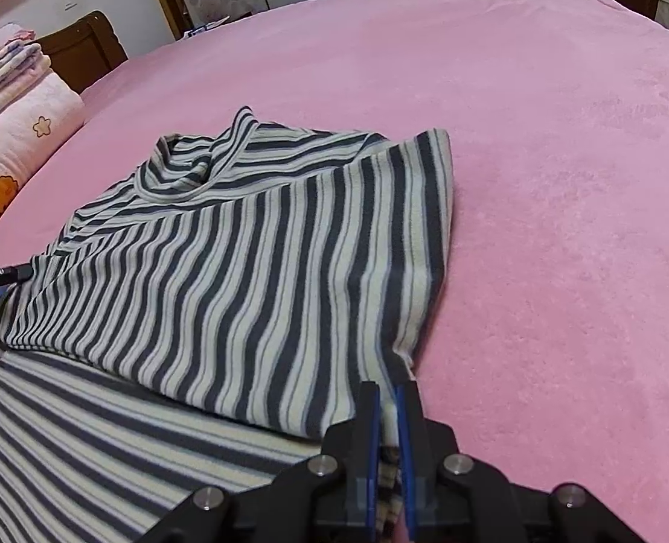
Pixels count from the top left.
1. Is the pink bed at [627, 242] or point [572, 176] the nearer one?
The pink bed at [627, 242]
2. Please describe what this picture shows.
A striped, high-necked shirt lies partly folded on a pink bed, with dark gripper fingers grasping its fabric and a stack of folded textiles in the background.
3. Looking at this photo, is the striped shirt at [240, 266] farther from the camera than point [513, 542]?
Yes
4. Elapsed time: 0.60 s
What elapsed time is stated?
0.60 s.
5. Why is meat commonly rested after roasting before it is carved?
Resting allows the juices to settle, so that less liquid is lost when the meat is carved.
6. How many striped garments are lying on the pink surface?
One striped garment.
7. please estimate depth for point [384, 88]
Approximately 32.7 cm
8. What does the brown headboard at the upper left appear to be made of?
Wood.
